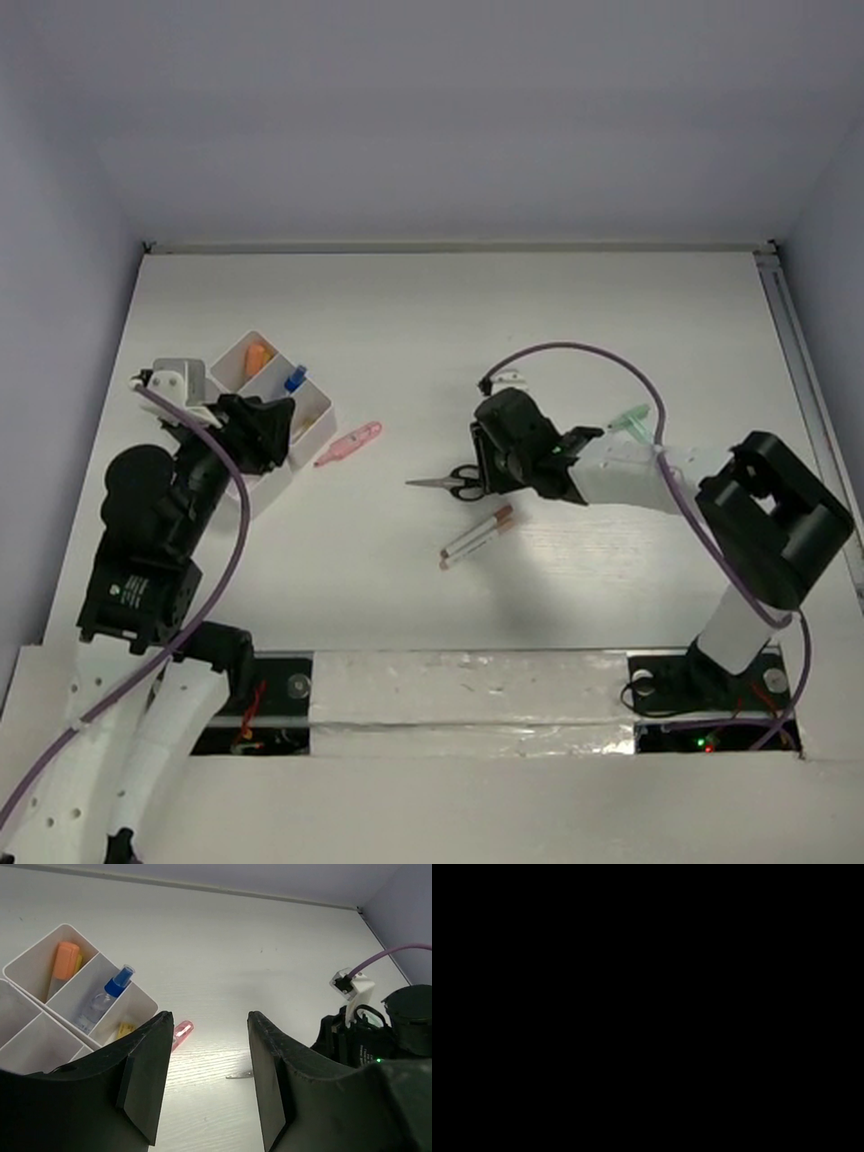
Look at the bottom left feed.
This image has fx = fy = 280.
Prompt: Fingertips: closer than 10 cm to the small blue-capped bottle at 105,997? Yes or no?
Response: No

